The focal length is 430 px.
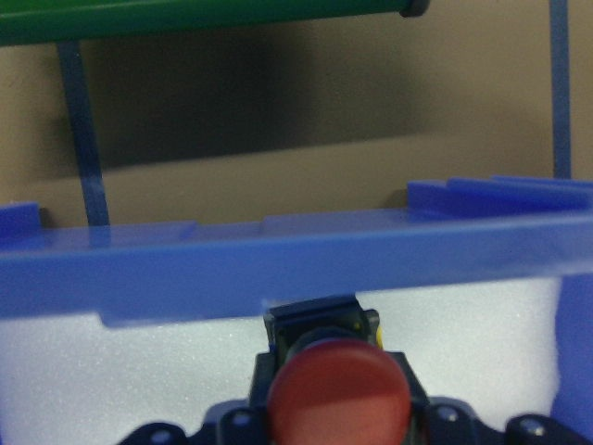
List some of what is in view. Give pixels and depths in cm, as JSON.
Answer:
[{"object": "red cap", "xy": [338, 395], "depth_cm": 11.7}]

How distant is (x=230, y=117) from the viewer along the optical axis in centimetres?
20.7

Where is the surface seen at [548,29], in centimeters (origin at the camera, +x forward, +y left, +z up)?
(21.5, -12.5, 9.7)

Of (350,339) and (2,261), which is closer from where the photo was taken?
(2,261)

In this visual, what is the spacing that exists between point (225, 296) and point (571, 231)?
0.07 meters

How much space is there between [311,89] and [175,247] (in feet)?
0.50

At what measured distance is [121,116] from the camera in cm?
20.3

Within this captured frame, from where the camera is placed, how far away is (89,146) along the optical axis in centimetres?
20.3

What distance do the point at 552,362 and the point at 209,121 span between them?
202 mm

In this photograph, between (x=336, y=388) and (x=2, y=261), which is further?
(x=336, y=388)

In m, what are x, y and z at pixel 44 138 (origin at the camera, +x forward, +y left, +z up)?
(0.201, 0.119, 0.039)

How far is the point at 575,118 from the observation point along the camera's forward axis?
8.72 inches

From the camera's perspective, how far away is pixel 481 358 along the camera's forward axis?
0.670ft

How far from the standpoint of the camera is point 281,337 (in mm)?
155

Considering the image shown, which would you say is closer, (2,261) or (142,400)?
(2,261)

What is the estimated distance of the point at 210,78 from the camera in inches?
8.03

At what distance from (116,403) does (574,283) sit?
0.21 meters

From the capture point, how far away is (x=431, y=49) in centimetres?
21.1
